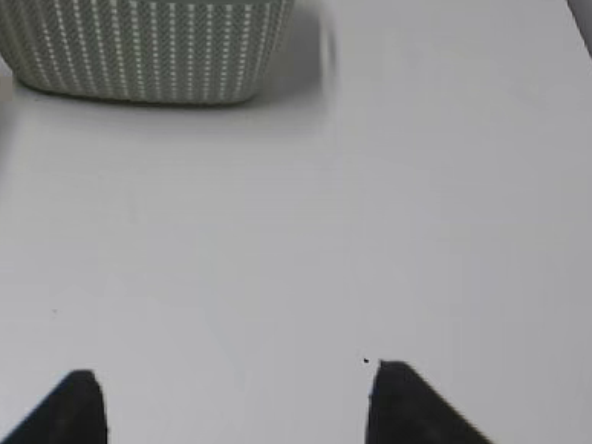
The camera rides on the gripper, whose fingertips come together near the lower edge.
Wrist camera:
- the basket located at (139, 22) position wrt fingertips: left: 51 mm, then up: 24 mm, then forward: 353 mm
